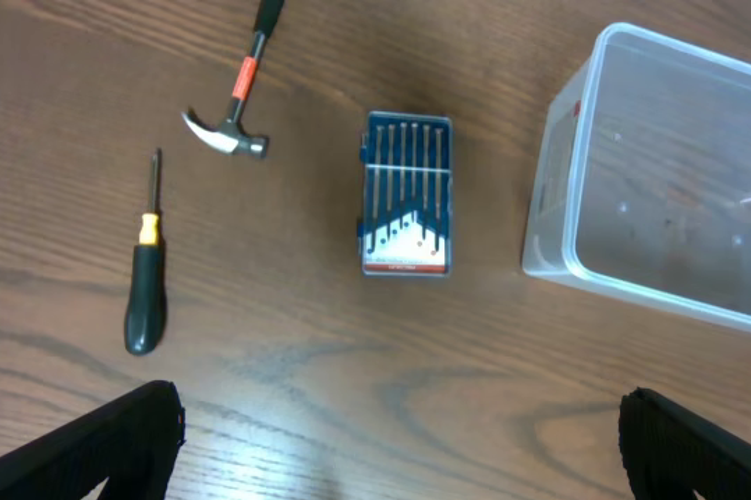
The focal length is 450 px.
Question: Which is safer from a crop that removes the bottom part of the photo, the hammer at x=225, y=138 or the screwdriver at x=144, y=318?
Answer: The hammer.

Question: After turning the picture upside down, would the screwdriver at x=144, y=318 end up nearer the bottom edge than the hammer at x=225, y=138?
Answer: No.

